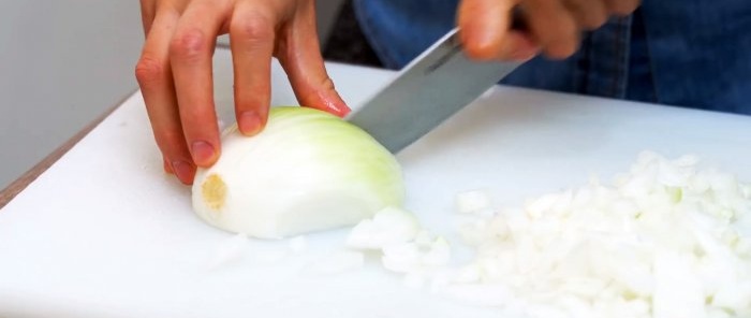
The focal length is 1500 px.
Farther one, the spot at (45, 129) or the spot at (438, 188)? Format: JSON
=> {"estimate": "spot at (45, 129)"}
Between the spot at (438, 188) and the spot at (370, 223), what's the distance (metres)? A rough figure will do. Format: JSON
=> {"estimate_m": 0.06}
Taking the spot at (370, 223) as the closer one, how much farther is the spot at (719, 9) (metres)? A rough figure will do. Format: JSON
=> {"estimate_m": 0.15}
Please report the distance between the lens and the onion at (296, 176). I need it in metres. A rough figure will do. Format: JSON
=> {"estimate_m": 0.63}
Measure how far the spot at (45, 129) and the onion at (296, 176) are from each other. I need it in metres. A rough figure will do. Format: JSON
=> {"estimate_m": 0.28}
